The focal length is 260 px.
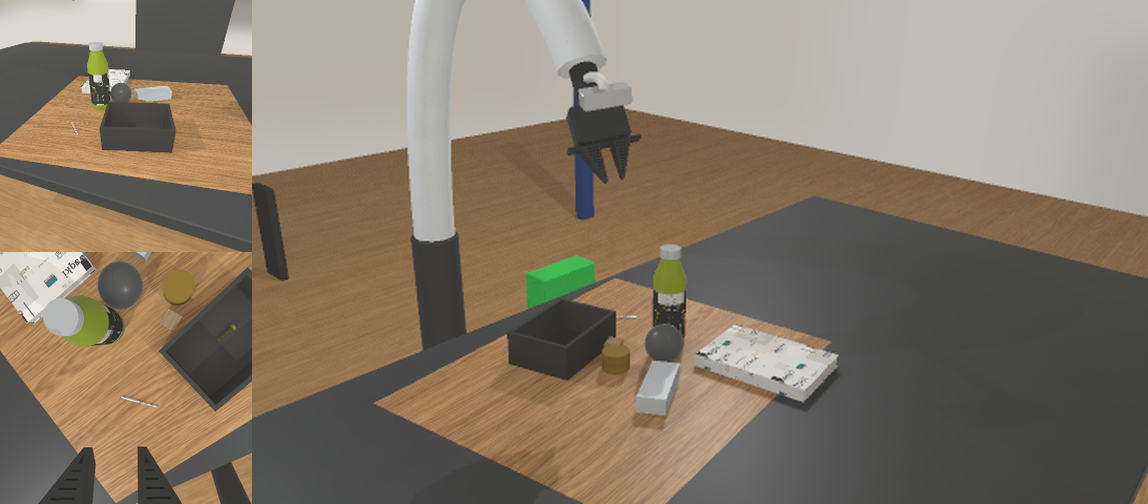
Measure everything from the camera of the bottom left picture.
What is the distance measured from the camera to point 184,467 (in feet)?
1.240

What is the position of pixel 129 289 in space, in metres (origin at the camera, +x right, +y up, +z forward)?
(0.005, 0.103, 0.305)

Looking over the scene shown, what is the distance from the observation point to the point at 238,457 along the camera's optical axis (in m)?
0.362

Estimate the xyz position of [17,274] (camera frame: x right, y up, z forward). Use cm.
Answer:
(-14.6, 14.0, 35.9)

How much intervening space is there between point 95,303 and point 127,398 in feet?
0.532

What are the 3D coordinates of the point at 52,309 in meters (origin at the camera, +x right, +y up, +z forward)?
(-0.060, 0.056, 0.214)

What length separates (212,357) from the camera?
346 millimetres

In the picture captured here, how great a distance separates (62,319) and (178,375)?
19.6 cm

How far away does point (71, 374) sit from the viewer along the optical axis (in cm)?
38.7

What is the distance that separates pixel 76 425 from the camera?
1.302 feet

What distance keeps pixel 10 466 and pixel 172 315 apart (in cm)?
34.2

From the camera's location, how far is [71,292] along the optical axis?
0.369 m

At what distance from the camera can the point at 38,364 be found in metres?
0.393

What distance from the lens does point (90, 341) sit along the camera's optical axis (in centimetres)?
25.6

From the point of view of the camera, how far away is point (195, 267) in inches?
13.23
